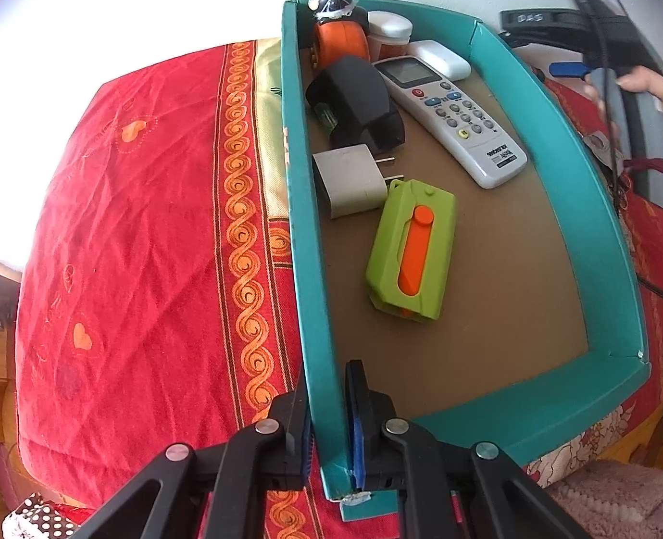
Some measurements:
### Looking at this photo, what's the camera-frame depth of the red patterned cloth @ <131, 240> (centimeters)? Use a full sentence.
From where the picture was taken, the red patterned cloth @ <131, 240> is about 14.6 cm away.

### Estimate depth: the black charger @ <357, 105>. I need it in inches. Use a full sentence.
The distance from the camera to the black charger @ <357, 105> is 5.4 in.

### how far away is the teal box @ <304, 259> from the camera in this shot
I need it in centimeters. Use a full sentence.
In this image, the depth of the teal box @ <304, 259> is roughly 9.4 cm.

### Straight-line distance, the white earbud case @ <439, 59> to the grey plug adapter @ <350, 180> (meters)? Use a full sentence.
The white earbud case @ <439, 59> and the grey plug adapter @ <350, 180> are 0.153 m apart.

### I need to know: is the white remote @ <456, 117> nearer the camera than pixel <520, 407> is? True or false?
false

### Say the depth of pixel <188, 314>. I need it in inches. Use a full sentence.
Pixel <188, 314> appears at a camera distance of 5.3 in.

